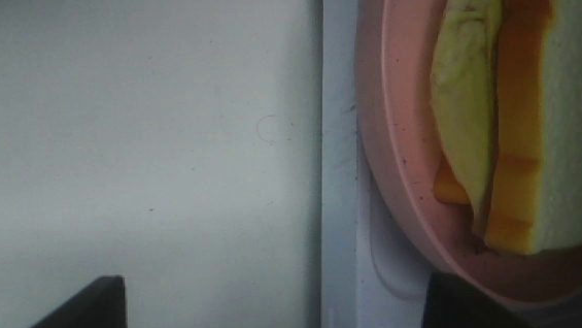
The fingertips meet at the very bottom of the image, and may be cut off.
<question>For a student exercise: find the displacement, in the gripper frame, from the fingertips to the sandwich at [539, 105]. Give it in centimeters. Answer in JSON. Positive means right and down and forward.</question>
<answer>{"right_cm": 11.2, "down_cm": -2.3, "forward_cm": 10.9}</answer>
